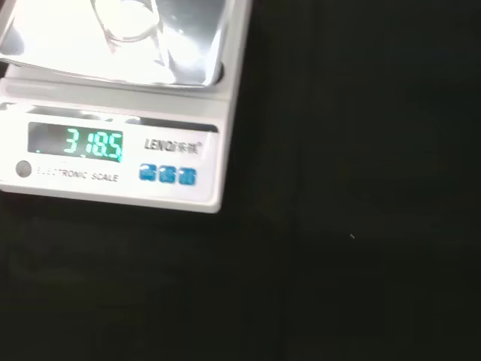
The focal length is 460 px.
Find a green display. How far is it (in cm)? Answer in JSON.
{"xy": [54, 139], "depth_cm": 37.2}
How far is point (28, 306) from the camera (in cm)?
38.0
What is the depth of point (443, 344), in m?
0.37
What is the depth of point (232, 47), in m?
0.39
